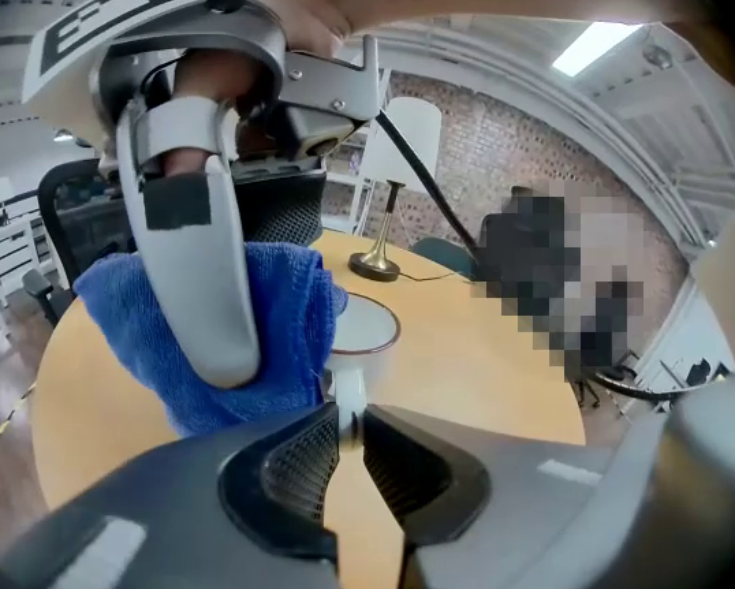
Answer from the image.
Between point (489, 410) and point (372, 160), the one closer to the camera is point (489, 410).
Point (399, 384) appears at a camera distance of 21.8 cm.
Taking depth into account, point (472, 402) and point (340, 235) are 71.1 cm apart.
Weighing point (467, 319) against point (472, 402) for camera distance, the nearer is point (472, 402).
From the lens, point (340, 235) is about 78.8 cm away.
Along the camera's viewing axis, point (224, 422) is 8.3 cm out.
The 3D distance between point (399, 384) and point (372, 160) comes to 39.3 cm.
